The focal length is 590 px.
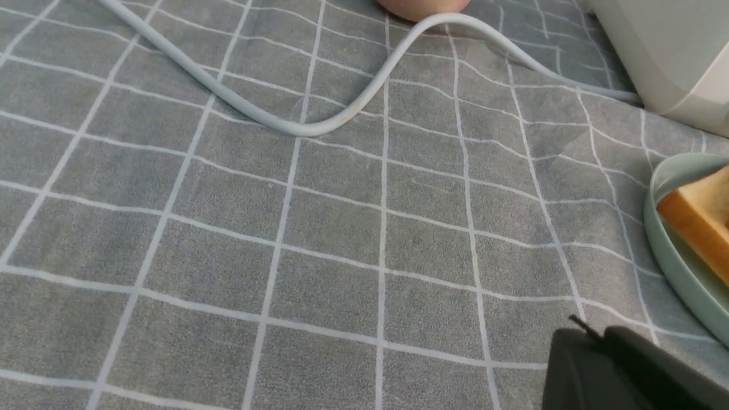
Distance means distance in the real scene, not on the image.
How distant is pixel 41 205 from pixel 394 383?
14.2 centimetres

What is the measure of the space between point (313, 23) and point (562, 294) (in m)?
0.217

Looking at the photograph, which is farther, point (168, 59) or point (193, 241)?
point (168, 59)

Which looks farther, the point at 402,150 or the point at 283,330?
the point at 402,150

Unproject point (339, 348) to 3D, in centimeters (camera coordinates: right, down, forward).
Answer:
(-0.9, 5.3, 21.6)

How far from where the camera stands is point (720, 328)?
11.23 inches

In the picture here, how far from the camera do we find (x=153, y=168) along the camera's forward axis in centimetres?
24.2

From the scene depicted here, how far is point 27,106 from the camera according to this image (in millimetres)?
239

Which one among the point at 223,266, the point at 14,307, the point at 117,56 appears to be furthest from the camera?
the point at 117,56

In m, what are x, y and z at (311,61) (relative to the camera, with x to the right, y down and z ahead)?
(-0.030, -0.081, 0.336)

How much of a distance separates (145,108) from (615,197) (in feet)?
0.833

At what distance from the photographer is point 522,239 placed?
0.297 m

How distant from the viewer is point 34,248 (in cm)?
19.9

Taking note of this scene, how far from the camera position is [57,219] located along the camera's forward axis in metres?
0.210

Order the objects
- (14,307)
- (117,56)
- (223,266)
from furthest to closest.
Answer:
(117,56) > (223,266) > (14,307)

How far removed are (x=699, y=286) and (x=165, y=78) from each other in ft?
0.907

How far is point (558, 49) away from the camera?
455mm

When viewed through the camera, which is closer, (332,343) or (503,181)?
(332,343)

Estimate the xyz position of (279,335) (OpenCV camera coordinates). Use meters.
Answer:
(-0.030, 0.047, 0.210)

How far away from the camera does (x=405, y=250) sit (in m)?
0.263

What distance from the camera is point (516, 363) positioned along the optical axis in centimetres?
24.1

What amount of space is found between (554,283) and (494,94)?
0.155m

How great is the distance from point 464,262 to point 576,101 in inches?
7.60
